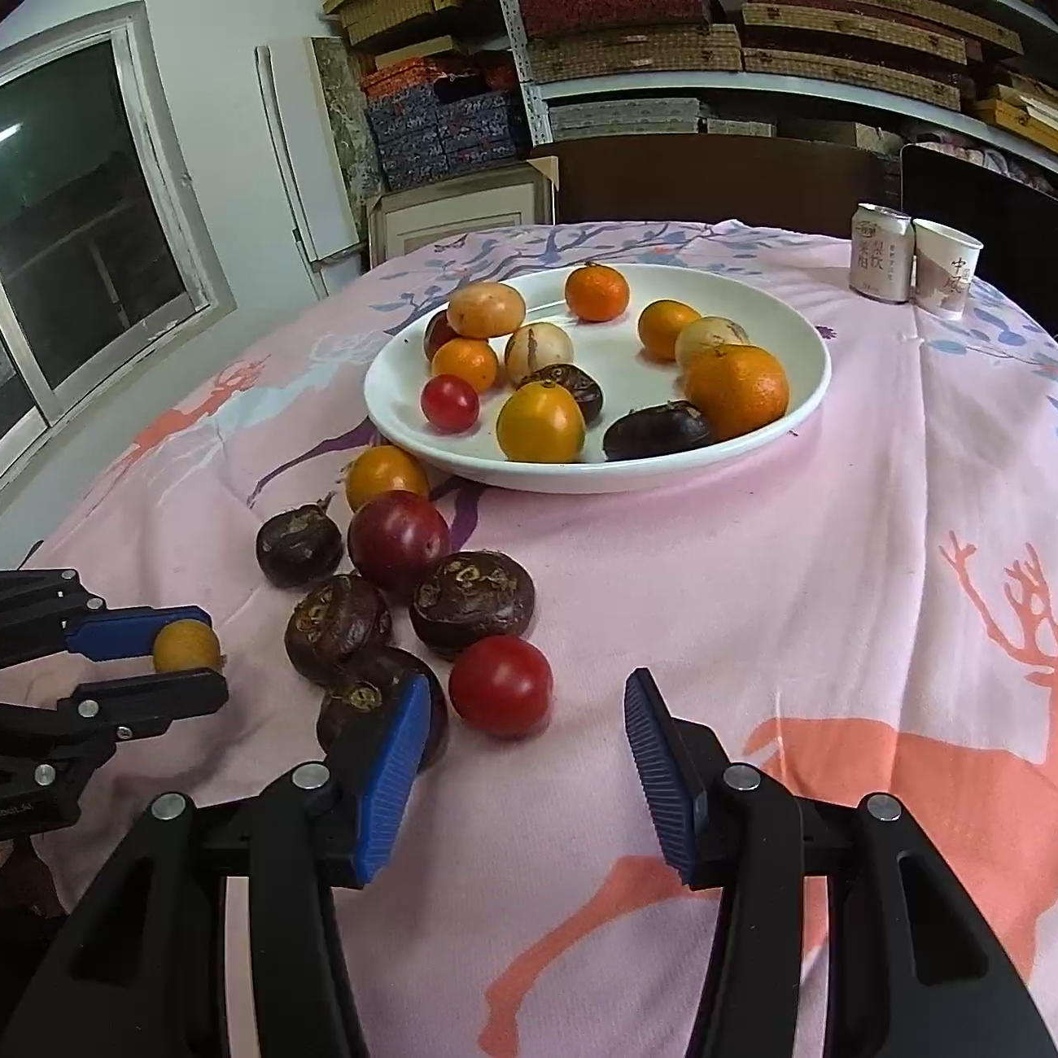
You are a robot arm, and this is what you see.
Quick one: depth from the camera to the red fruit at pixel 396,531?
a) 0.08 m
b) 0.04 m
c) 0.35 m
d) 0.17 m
d
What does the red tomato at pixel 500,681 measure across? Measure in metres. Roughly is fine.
0.03 m
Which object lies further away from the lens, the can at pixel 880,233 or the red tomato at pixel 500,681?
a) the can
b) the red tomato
a
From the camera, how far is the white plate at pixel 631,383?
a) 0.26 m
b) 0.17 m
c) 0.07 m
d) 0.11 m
a
